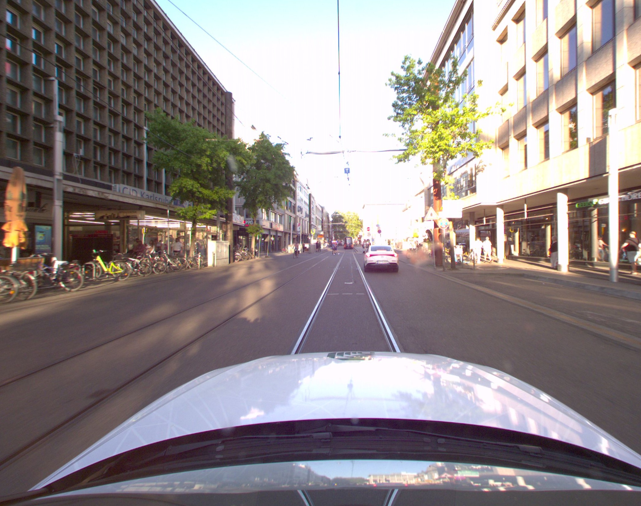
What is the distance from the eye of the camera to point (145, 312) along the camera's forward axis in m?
7.11

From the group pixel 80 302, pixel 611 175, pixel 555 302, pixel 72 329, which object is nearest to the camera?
pixel 72 329

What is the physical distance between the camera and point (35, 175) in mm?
10711

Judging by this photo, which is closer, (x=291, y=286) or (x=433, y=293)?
(x=433, y=293)

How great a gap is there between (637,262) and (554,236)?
319 cm

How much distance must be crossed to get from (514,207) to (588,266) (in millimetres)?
6690

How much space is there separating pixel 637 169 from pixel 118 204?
863 inches

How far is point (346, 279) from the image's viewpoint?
12.5m

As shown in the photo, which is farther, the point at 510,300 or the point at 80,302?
the point at 80,302

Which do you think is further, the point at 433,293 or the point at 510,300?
the point at 433,293

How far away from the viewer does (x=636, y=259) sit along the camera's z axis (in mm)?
10868

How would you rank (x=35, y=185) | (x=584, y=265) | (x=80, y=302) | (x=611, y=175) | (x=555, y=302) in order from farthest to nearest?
(x=584, y=265)
(x=35, y=185)
(x=611, y=175)
(x=80, y=302)
(x=555, y=302)

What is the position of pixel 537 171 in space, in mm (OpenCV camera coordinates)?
(10935, -4028, 13567)

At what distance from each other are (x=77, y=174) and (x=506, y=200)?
23.3m

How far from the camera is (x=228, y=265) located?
20.5m

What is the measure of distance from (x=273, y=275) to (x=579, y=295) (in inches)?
479

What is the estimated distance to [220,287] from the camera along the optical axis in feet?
35.3

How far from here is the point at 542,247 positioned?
63.8ft

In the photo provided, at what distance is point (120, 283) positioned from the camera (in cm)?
1173

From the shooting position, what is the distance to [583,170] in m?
10.7

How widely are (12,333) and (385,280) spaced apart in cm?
1018

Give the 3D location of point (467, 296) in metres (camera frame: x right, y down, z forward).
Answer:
(4.29, 1.24, 8.14)

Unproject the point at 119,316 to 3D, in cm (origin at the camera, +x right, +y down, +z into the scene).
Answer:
(-429, 134, 681)
